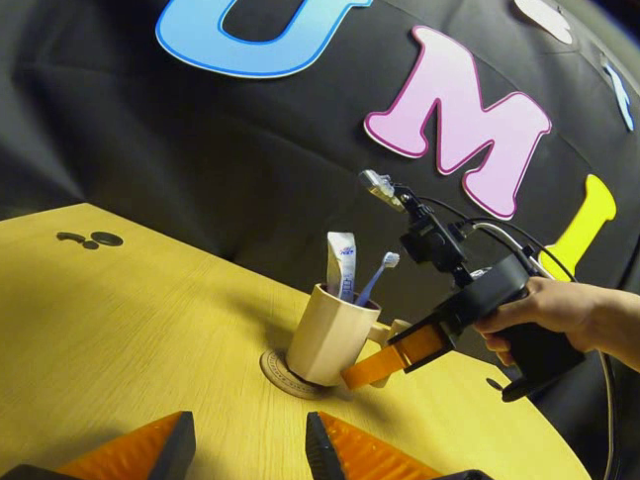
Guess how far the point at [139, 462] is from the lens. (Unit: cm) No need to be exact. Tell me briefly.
Relative to the camera, the point at [139, 462] sits at a depth of 7 cm.
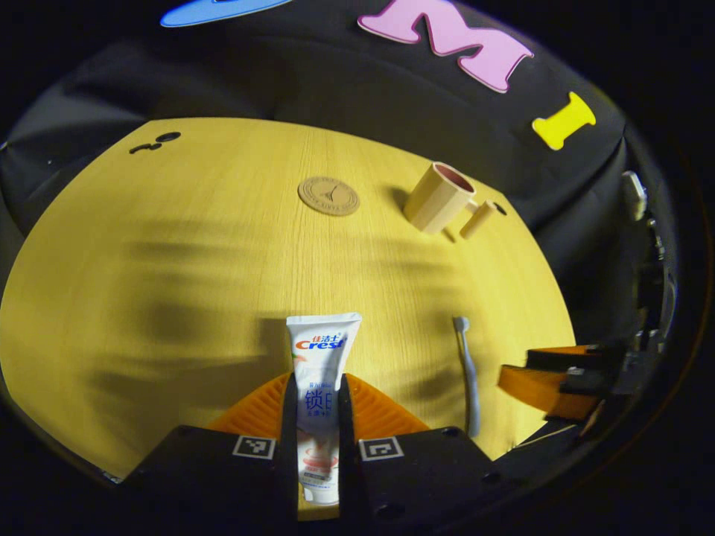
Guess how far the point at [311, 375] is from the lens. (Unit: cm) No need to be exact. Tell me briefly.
Relative to the camera, the point at [311, 375] sits at a depth of 12 cm.
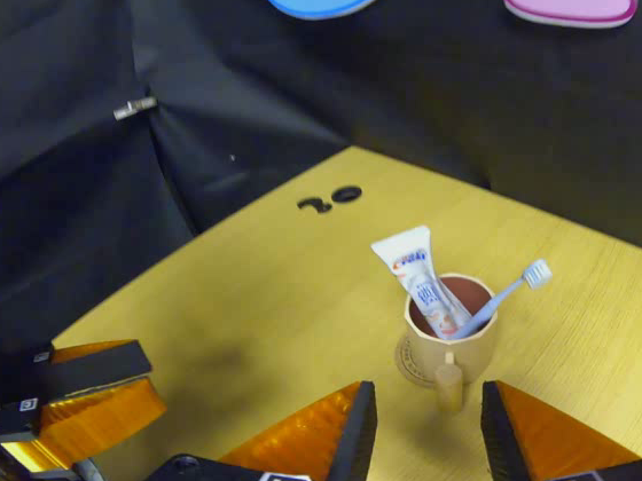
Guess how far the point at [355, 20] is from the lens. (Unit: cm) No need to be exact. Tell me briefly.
Relative to the camera, the point at [355, 20] sits at a depth of 41 cm.
